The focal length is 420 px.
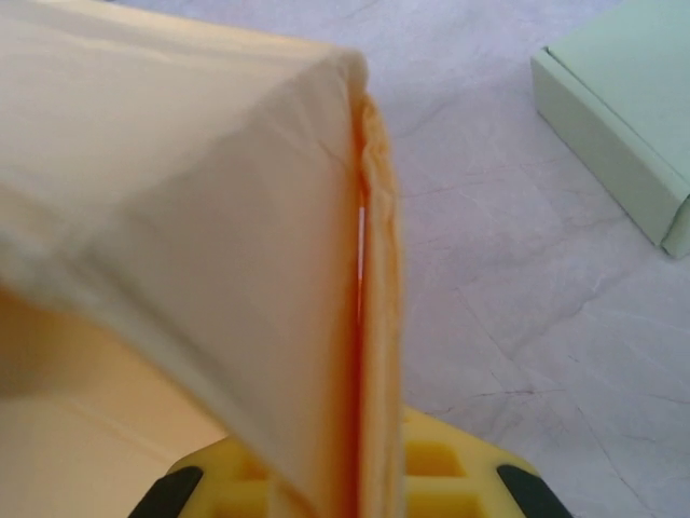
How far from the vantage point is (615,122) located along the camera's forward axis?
0.564 feet

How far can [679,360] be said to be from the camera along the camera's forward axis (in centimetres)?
16.7

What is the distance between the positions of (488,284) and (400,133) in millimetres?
114

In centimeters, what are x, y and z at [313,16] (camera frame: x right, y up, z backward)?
(-2.2, 20.4, -35.2)

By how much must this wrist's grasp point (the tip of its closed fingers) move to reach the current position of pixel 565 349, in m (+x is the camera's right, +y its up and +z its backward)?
(0.097, -0.004, -0.092)

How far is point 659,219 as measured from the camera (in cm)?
17.1

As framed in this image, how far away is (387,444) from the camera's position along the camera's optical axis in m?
0.069

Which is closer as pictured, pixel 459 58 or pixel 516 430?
pixel 516 430

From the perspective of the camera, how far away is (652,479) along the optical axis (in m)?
0.156

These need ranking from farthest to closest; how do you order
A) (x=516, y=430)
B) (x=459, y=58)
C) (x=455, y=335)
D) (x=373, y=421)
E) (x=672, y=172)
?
(x=459, y=58) → (x=455, y=335) → (x=516, y=430) → (x=672, y=172) → (x=373, y=421)

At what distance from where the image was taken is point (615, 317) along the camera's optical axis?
0.595ft

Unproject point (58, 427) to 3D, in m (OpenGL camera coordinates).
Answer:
(-0.126, -0.075, -0.188)

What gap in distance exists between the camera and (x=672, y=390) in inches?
6.47

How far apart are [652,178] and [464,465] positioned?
154 mm

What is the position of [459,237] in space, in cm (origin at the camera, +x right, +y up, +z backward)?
(6.3, 1.2, -22.4)

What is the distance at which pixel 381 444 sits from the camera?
0.069 meters

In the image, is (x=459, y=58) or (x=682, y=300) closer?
(x=682, y=300)

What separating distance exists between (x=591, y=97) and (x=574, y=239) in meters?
0.063

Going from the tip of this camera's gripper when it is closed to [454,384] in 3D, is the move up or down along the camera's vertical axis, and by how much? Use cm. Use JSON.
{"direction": "down", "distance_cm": 2.3}

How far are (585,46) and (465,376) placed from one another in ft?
0.527

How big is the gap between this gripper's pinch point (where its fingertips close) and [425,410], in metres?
0.117

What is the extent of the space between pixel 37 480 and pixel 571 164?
29.4 cm

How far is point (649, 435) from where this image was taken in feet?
0.531

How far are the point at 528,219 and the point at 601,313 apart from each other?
56 millimetres

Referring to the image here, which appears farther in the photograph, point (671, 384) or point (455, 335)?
point (455, 335)

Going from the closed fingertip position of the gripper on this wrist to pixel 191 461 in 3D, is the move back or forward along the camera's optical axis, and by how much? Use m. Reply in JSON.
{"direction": "back", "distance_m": 0.028}

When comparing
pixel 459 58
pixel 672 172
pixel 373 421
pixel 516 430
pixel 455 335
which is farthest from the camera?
pixel 459 58
